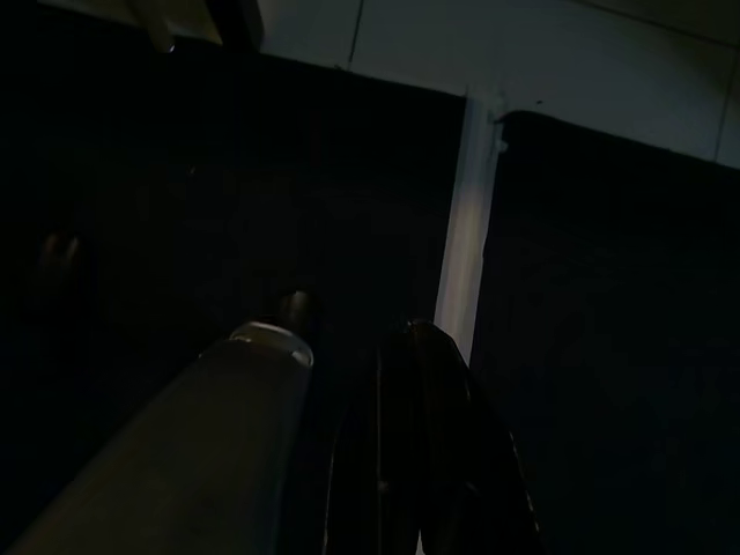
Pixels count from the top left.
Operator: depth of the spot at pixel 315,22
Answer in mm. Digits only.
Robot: 629
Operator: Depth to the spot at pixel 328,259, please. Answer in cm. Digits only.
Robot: 62.9
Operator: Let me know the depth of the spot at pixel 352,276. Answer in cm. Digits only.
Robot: 63.4
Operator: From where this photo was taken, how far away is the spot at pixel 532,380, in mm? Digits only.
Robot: 670
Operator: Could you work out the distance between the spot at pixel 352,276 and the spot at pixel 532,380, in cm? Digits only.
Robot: 30.0
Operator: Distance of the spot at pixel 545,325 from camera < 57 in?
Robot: yep
